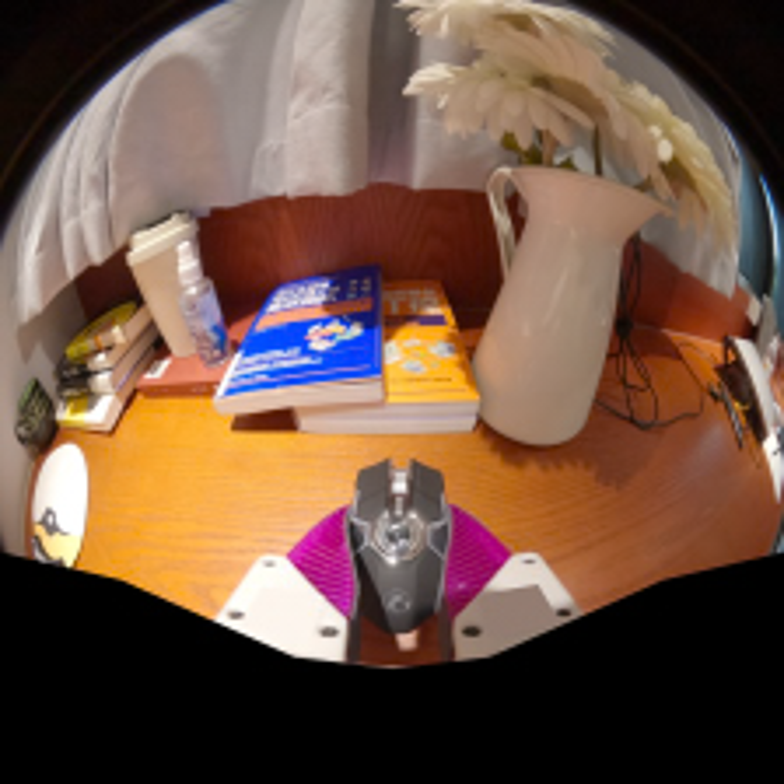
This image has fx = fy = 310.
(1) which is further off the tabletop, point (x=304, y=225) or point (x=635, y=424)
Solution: It's point (x=304, y=225).
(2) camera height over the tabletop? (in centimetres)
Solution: The camera is at 20.8 centimeters.
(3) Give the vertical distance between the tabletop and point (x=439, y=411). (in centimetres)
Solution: Its height is 2.6 centimeters.
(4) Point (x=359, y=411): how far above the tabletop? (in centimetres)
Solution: It's 2.8 centimeters up.
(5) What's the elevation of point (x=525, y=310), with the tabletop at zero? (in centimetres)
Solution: Its height is 11.0 centimeters.
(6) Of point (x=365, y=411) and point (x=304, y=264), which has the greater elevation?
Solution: It's point (x=304, y=264).
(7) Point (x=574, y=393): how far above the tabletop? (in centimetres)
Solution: It's 6.0 centimeters up.
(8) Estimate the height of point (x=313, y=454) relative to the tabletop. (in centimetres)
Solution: It's 0.0 centimeters up.
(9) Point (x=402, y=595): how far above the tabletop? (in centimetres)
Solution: It's 8.2 centimeters up.
